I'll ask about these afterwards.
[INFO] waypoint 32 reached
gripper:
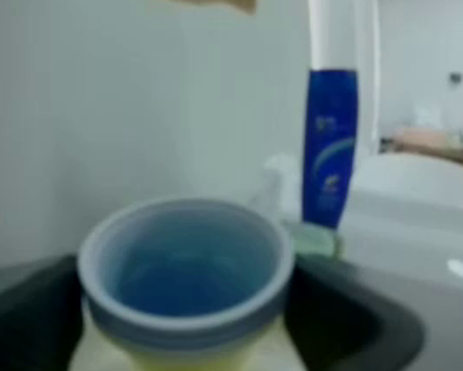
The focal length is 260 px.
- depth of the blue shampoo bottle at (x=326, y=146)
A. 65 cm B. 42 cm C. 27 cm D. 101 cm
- C
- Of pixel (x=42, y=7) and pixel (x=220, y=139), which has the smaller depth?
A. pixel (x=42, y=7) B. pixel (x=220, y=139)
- A
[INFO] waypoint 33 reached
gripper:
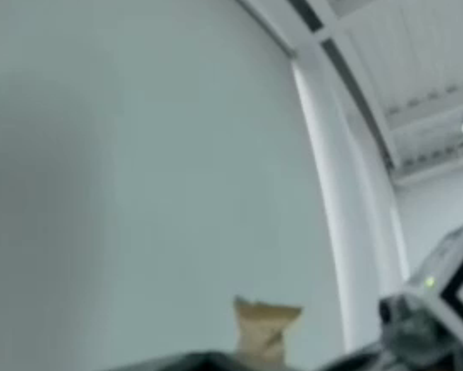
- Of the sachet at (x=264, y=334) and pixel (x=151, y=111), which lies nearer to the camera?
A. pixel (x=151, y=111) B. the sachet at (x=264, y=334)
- B
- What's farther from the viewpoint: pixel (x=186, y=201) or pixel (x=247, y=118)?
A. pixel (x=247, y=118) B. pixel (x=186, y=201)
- A
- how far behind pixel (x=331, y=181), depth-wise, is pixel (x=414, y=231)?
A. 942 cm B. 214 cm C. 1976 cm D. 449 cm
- B
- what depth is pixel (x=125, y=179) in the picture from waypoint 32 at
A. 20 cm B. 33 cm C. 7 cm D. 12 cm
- B
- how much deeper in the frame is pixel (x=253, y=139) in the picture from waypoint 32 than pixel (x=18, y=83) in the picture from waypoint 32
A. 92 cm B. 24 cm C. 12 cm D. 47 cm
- D
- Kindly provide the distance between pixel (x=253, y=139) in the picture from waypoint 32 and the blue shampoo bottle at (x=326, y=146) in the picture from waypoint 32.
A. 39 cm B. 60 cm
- A
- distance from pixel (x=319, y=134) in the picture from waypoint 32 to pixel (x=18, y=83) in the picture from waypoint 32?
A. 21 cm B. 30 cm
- B
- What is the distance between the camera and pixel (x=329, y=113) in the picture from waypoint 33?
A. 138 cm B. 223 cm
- A
